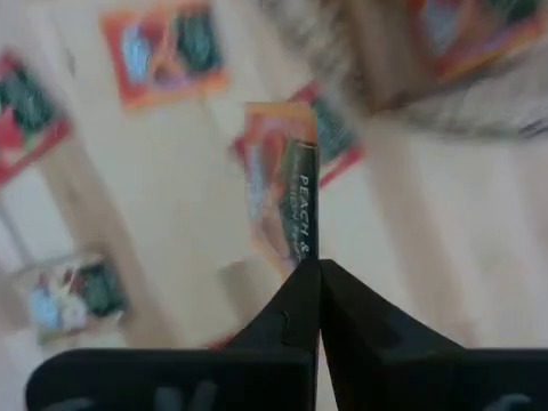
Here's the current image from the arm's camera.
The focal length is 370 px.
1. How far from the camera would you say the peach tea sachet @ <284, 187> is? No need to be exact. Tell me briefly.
Maybe 12 cm.
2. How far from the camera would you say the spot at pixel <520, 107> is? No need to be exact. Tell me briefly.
Maybe 26 cm.
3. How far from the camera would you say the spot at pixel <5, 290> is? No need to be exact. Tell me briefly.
Maybe 28 cm.
